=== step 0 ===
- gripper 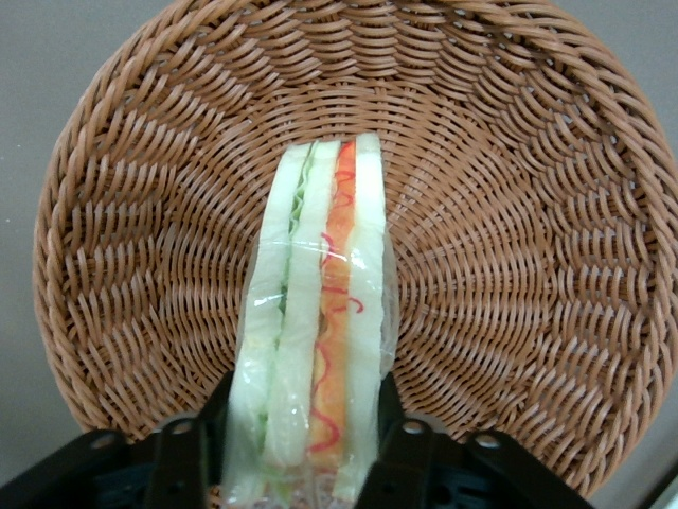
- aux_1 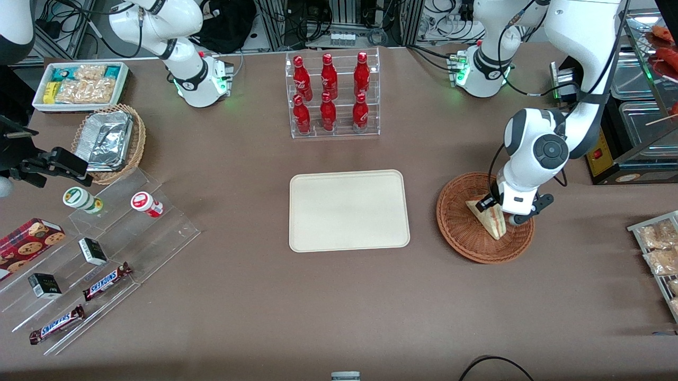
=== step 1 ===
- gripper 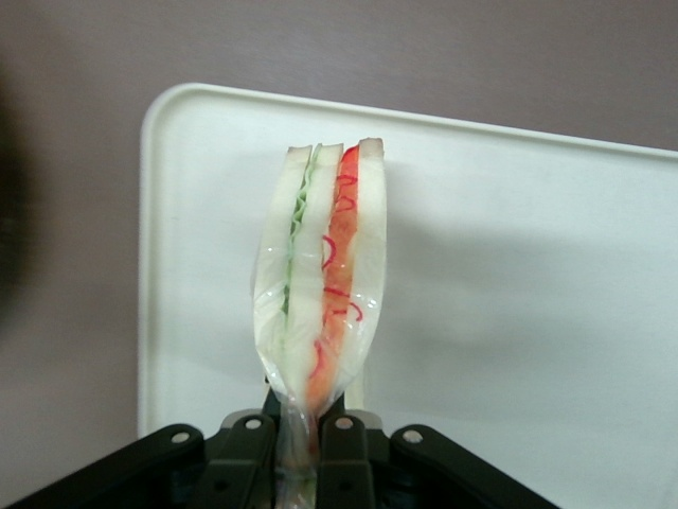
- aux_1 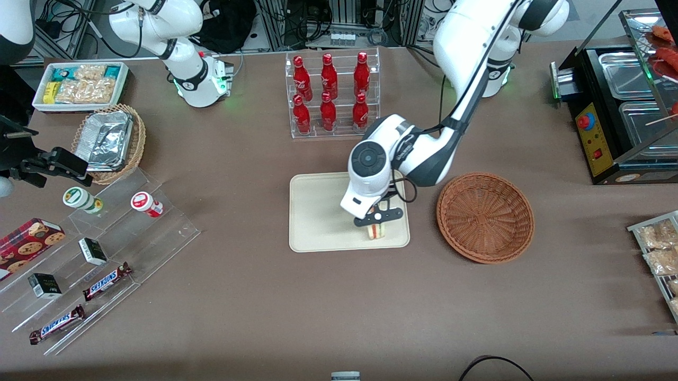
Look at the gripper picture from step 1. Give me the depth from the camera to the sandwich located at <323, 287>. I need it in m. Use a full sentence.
Looking through the camera, the sandwich located at <323, 287> is about 0.152 metres away.
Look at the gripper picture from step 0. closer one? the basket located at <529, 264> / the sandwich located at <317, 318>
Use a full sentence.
Between the basket located at <529, 264> and the sandwich located at <317, 318>, the lens is nearest to the sandwich.
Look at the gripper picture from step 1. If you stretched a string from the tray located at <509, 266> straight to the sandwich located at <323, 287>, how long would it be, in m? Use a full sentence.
The straight-line distance between the tray located at <509, 266> and the sandwich located at <323, 287> is 0.144 metres.
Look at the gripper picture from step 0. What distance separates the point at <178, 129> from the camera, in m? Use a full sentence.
The camera is separated from the point at <178, 129> by 0.200 metres.
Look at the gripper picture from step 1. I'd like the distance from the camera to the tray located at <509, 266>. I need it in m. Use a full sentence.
Relative to the camera, the tray located at <509, 266> sits at a depth of 0.248 metres.
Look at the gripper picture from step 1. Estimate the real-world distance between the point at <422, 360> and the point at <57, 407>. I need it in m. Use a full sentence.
In the real scene, the point at <422, 360> and the point at <57, 407> are separated by 0.273 metres, point to point.
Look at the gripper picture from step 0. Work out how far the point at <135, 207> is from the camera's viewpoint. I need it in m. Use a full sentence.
The depth of the point at <135, 207> is 0.207 metres.
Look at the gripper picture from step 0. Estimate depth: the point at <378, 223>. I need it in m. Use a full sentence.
The camera sees the point at <378, 223> at a depth of 0.156 metres.
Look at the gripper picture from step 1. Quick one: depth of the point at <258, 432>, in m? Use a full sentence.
Judging by eye, the point at <258, 432> is 0.113 metres from the camera.
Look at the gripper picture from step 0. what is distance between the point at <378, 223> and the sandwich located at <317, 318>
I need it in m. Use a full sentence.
Taking depth into account, the point at <378, 223> and the sandwich located at <317, 318> are 0.043 metres apart.
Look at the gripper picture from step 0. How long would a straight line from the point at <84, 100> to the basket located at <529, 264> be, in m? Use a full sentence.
The real-world distance between the point at <84, 100> and the basket located at <529, 264> is approximately 0.222 metres.
